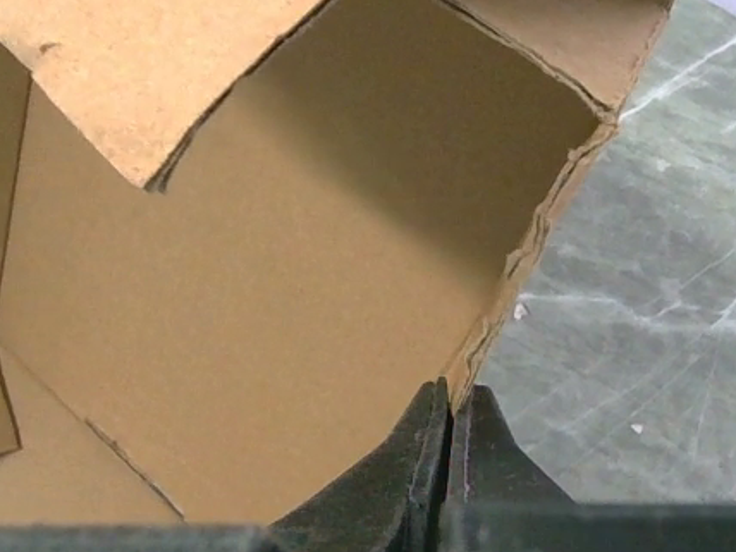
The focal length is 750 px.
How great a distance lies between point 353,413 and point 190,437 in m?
0.082

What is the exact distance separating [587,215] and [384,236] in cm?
20.7

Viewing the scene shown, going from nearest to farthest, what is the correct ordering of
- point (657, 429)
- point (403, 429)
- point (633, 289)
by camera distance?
point (403, 429), point (657, 429), point (633, 289)

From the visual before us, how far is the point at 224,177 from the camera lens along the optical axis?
0.754ft

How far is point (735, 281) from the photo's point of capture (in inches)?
14.08

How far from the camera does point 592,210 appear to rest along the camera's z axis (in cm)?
37.6

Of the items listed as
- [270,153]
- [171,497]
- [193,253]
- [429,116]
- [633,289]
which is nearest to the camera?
[429,116]

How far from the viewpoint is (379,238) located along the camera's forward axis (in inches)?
7.89

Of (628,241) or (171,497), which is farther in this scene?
(628,241)

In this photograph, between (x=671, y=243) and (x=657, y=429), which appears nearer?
(x=657, y=429)

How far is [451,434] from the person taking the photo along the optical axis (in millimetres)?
113

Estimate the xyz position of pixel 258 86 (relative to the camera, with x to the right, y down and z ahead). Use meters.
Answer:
(-0.028, -0.051, 0.210)

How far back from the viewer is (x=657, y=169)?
38.9 cm

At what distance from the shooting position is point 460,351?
0.176 metres

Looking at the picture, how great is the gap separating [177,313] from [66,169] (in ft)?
0.213

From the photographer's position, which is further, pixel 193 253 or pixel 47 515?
pixel 47 515

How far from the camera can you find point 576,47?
0.135 meters

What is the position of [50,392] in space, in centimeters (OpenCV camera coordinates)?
(-12.8, 4.8, 32.7)

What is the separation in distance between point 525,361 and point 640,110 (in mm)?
170

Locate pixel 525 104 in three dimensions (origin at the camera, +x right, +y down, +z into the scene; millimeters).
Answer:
(35, -38, 163)

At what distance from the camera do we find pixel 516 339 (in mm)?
344

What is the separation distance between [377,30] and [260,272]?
8.5 cm

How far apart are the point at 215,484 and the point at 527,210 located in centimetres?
16.8
